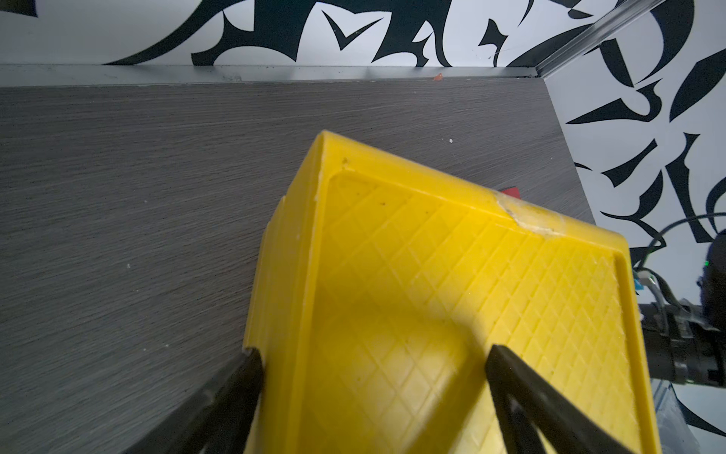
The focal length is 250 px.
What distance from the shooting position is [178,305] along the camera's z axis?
9.05 inches

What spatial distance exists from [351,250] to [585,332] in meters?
0.12

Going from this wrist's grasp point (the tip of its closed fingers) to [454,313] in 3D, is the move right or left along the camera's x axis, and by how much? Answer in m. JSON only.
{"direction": "right", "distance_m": 0.031}

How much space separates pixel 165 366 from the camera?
21.8 cm

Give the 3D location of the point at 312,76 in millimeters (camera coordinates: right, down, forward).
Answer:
(-80, -187, 355)

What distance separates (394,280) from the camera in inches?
3.58

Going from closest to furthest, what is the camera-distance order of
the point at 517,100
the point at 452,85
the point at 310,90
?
the point at 310,90, the point at 452,85, the point at 517,100

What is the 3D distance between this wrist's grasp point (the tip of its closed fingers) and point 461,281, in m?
0.04

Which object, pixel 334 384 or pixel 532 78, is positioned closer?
pixel 334 384

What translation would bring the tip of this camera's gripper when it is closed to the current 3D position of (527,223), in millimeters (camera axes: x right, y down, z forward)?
(75, -48, 26)

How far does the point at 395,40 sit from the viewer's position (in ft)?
1.25

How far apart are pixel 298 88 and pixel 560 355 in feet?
1.15

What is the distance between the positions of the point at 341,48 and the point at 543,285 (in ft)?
1.20

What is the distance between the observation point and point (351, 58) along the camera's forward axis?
0.38 m

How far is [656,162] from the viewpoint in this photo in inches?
22.43

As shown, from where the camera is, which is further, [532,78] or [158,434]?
[532,78]

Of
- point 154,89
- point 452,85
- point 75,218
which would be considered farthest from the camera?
point 452,85

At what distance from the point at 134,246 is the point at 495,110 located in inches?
23.38

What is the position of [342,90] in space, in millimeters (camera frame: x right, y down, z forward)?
(-38, -168, 355)

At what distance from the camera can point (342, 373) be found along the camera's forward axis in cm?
7.9

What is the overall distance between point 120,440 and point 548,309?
12.34 inches

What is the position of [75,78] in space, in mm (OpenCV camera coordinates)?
(-273, -120, 234)

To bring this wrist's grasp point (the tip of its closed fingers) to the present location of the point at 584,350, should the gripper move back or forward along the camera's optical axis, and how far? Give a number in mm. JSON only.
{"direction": "forward", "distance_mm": 23}

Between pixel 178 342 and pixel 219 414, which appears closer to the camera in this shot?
pixel 219 414

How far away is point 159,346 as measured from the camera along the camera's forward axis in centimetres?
21.8

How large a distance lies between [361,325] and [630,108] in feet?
2.70

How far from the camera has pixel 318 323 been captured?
0.260 feet
